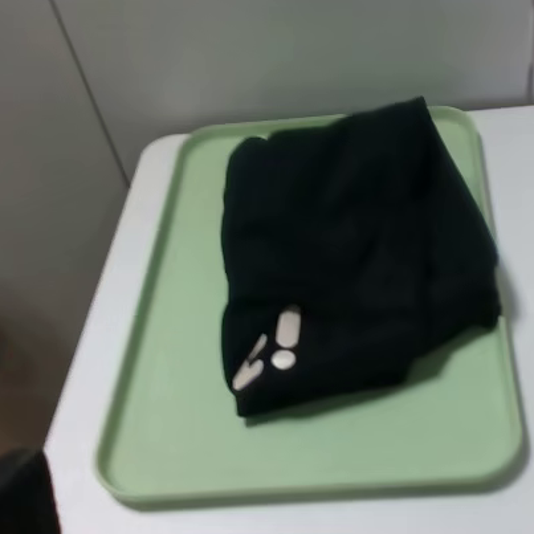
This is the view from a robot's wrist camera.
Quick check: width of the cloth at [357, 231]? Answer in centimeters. approx. 18.0 centimeters
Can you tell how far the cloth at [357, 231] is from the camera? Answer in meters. approx. 0.567 meters
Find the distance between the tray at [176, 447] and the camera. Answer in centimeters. approx. 51.7 centimeters
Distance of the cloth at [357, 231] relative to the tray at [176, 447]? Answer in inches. approx. 7.5 inches
